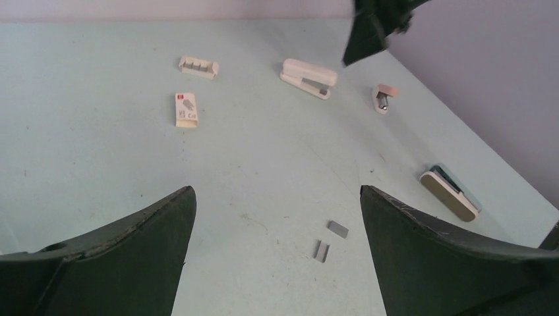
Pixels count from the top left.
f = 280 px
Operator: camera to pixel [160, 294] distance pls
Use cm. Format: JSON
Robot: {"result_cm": 10.5}
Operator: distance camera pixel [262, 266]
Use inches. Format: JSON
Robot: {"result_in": 13.0}
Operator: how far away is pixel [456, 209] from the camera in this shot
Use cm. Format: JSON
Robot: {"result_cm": 47.1}
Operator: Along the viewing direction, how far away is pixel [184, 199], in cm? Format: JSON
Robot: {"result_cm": 13.1}
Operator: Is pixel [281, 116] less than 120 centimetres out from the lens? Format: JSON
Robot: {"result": true}
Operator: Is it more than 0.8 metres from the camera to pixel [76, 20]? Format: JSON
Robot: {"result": false}
